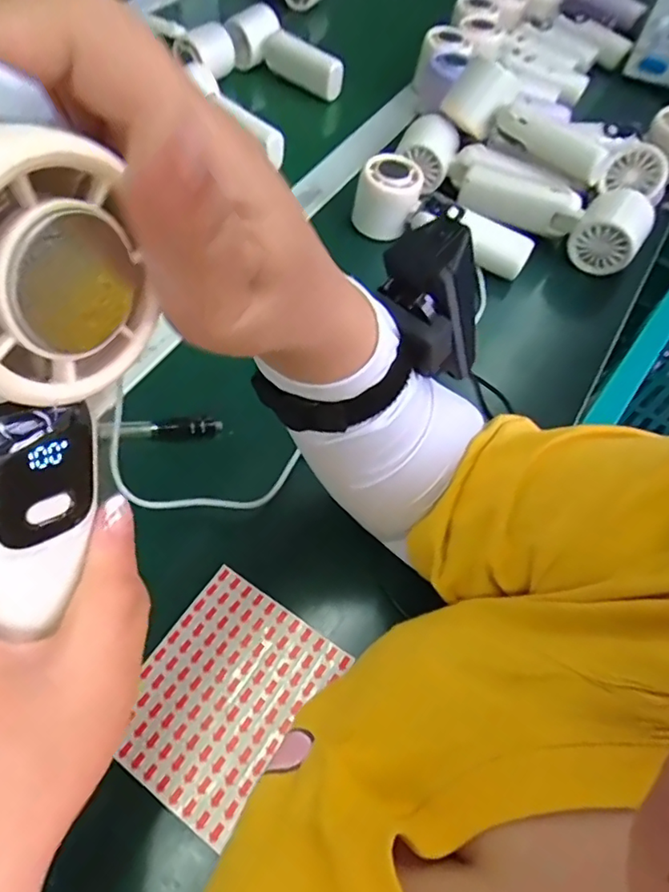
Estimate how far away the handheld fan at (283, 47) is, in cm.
69.3
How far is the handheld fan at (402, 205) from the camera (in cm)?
50.8
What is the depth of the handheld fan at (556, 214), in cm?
52.7
